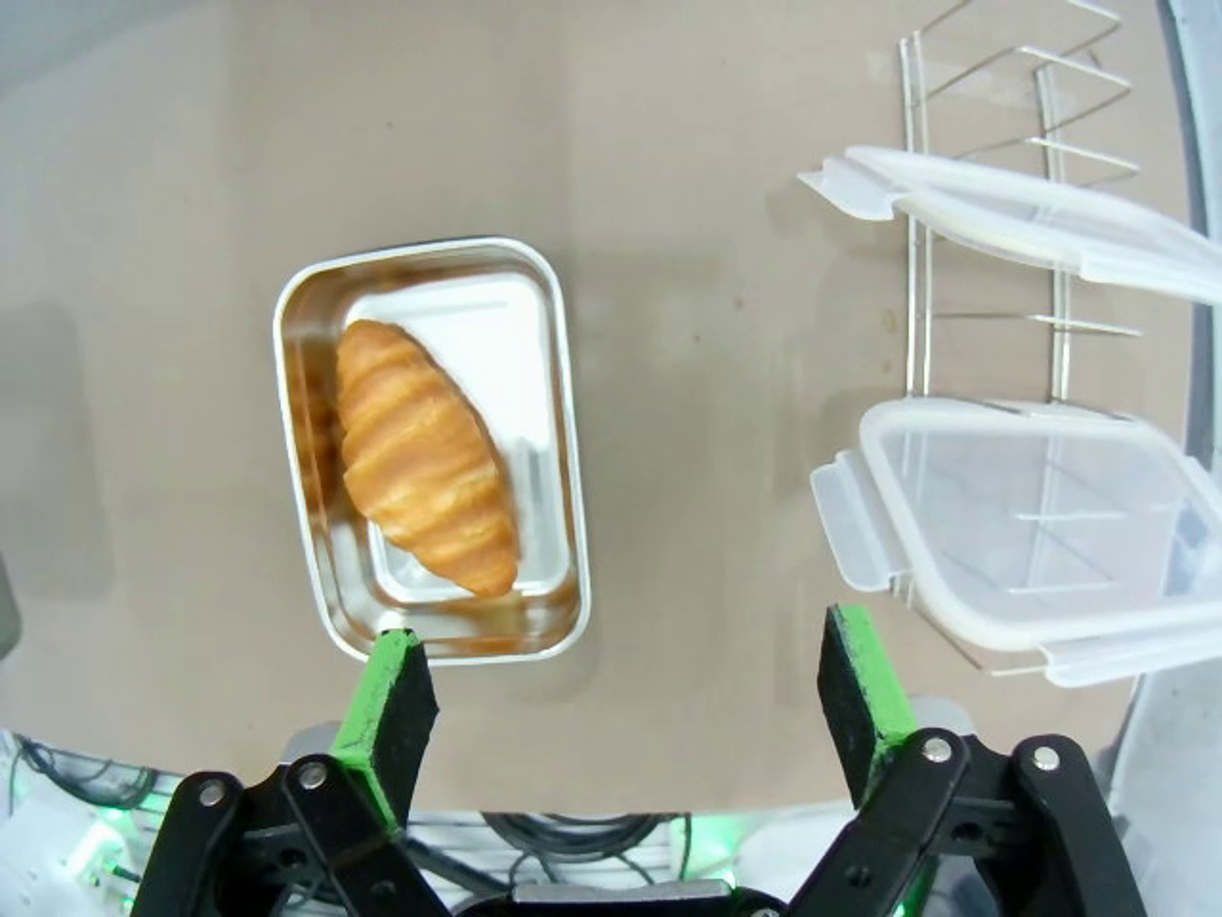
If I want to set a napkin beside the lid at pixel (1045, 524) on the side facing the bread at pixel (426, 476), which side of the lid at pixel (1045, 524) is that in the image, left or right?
left
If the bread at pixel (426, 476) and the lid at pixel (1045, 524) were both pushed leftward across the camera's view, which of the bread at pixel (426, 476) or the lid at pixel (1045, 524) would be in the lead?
the bread
